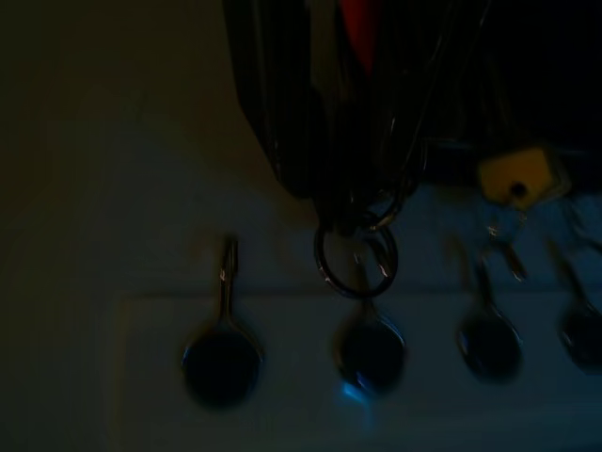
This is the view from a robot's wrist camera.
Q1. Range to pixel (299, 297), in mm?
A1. 106 millimeters.

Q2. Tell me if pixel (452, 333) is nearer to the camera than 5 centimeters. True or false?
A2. False.

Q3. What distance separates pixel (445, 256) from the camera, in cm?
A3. 12.7 centimeters.

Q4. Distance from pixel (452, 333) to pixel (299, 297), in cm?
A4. 4.6 centimeters.

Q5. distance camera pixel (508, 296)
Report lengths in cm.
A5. 11.9 centimeters.

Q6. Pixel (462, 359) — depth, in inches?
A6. 4.3 inches.

